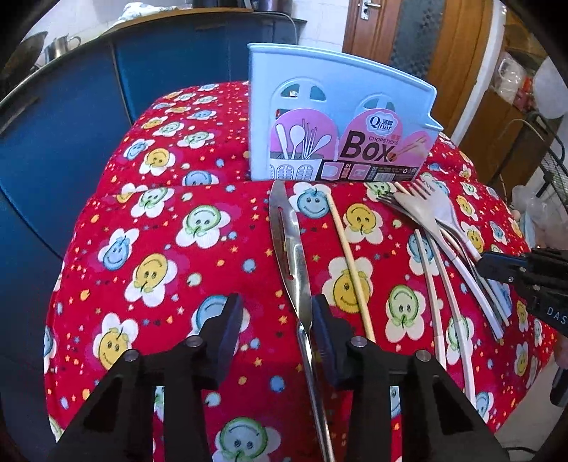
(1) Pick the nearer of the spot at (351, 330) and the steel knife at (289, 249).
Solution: the spot at (351, 330)
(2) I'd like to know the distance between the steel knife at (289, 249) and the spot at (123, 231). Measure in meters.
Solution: 0.134 m
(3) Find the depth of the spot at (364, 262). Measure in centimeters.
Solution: 14.3 cm
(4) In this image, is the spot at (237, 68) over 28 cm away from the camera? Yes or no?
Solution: yes
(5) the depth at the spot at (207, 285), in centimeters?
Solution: 12.9 cm
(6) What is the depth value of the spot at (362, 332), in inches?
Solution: 4.6 in
